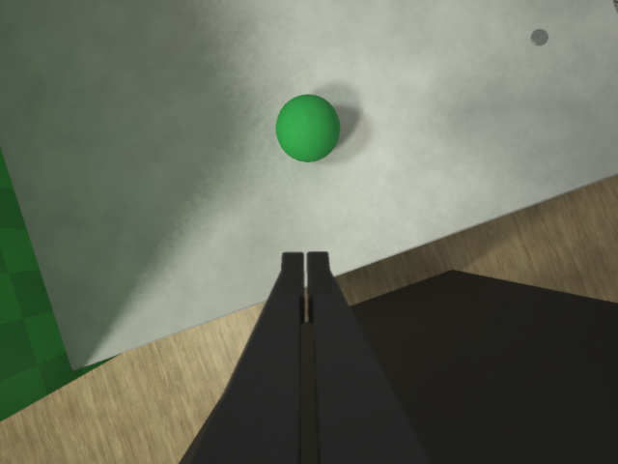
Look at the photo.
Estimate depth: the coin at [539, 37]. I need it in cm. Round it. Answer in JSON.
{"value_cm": 35}
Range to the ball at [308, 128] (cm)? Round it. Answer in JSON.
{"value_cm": 29}
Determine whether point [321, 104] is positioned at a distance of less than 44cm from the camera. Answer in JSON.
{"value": true}
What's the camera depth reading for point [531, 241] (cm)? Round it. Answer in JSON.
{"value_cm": 109}
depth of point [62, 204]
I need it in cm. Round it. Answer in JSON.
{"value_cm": 36}
